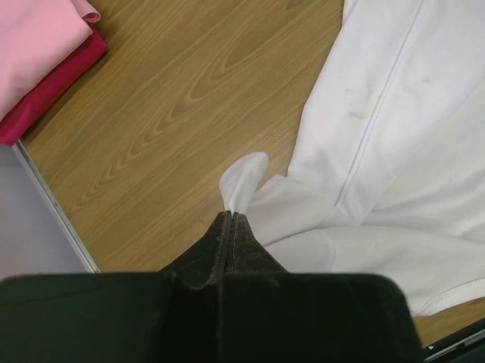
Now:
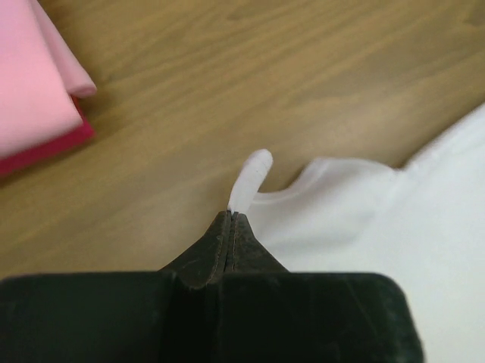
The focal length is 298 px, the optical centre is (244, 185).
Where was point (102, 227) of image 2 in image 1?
[125, 105]
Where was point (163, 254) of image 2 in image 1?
[161, 113]
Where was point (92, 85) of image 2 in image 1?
[97, 13]
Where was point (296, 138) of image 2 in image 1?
[232, 11]
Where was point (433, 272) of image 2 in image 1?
[348, 78]
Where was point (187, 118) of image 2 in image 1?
[160, 22]
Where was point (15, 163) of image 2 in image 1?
[70, 72]
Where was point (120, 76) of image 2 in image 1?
[118, 9]
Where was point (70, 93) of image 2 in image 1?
[82, 16]
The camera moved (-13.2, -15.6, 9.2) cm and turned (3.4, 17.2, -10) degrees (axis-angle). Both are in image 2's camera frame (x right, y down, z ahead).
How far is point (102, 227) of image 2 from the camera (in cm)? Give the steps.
In image 1: (125, 105)
Lens distortion: small
With the camera's turn undone = (125, 105) rotated by (-3.4, -17.2, 10) degrees = (26, 80)
Disparity in y = 80 - 227 = -147 px
Pixels from centre = 80 - 185 = -105 px
Depth = (focal length * move down - pixels from centre * move ahead) / disparity = (298 * (-15.6) - (-105) * 9.2) / (-147) = (-4648.8 - (-966)) / (-147) = -3682.8 / (-147) = 25.1 cm
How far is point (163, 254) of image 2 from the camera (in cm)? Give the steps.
In image 1: (161, 113)
Lens distortion: small
With the camera's turn undone = (161, 113) rotated by (-3.4, -17.2, 10) degrees = (70, 100)
Disparity in y = 100 - 254 = -154 px
Pixels from centre = 100 - 185 = -85 px
Depth = (focal length * move down - pixels from centre * move ahead) / disparity = (298 * (-15.6) - (-85) * 9.2) / (-154) = (-4648.8 - (-782)) / (-154) = -3866.8 / (-154) = 25.1 cm
